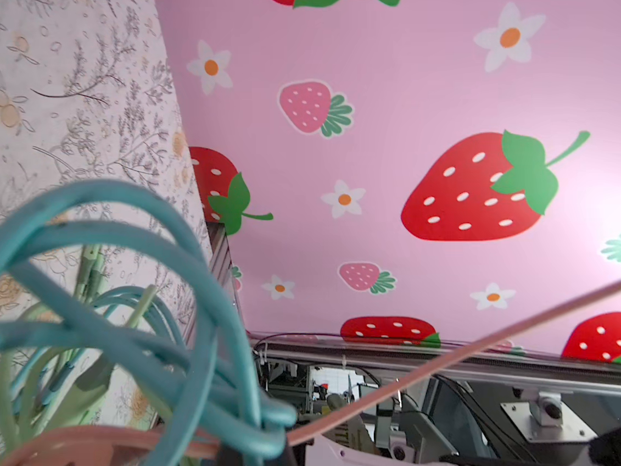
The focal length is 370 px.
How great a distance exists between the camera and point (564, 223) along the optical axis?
0.566m

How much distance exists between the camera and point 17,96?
18.9 centimetres

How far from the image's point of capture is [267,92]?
470mm

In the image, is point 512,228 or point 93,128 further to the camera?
point 512,228

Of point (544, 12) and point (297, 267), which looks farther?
point (297, 267)

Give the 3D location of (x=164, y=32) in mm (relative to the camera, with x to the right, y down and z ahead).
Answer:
(-185, -235, 427)

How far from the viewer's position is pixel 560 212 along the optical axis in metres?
0.555

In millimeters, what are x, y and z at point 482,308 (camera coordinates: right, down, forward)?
(282, 118, 683)

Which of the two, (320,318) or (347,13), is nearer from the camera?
(347,13)

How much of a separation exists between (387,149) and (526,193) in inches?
7.59

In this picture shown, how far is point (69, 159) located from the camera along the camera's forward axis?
0.235 meters

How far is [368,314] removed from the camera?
0.717 metres

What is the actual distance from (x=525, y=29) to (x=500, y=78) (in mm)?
49

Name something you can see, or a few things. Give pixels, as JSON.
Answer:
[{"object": "salmon strand", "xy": [544, 317]}]

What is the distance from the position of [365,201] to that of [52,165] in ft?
1.390

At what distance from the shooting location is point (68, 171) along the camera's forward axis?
23.3cm

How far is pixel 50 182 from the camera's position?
21.8 cm

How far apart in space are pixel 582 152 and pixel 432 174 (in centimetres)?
16.6
